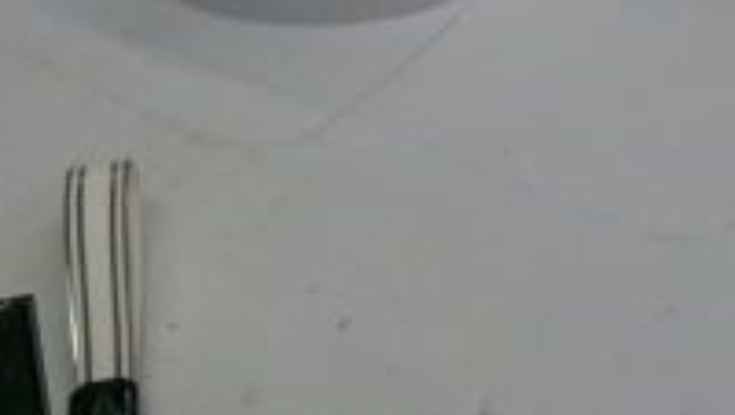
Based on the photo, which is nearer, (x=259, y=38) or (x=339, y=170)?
(x=339, y=170)

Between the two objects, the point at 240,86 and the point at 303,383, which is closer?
the point at 303,383

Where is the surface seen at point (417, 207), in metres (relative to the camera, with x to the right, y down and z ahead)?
(0.015, 0.000, 0.240)

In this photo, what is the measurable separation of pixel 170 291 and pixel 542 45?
6.77 inches

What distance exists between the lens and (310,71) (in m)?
0.294

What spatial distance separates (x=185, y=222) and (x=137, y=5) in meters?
0.135

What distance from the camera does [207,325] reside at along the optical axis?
0.206 m

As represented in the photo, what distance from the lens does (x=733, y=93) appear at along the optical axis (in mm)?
285

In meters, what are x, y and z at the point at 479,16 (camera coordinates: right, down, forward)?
(0.043, -0.074, 0.324)

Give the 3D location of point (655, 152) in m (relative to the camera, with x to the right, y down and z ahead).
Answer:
(0.092, -0.017, 0.261)

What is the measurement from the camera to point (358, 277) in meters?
0.219

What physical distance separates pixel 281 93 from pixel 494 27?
9.0 centimetres

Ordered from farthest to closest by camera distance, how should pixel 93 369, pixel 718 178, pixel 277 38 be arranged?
pixel 277 38 > pixel 718 178 > pixel 93 369

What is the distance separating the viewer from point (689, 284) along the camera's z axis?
21.7 centimetres

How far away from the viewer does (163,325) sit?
206 mm

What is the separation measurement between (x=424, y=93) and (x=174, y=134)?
3.42 inches

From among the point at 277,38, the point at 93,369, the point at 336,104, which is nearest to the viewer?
the point at 93,369

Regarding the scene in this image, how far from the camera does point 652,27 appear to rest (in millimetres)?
318

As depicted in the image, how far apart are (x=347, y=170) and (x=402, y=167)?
0.017 meters

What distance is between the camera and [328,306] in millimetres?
210

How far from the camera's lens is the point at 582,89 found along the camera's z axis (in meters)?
0.286

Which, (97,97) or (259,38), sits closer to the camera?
(97,97)
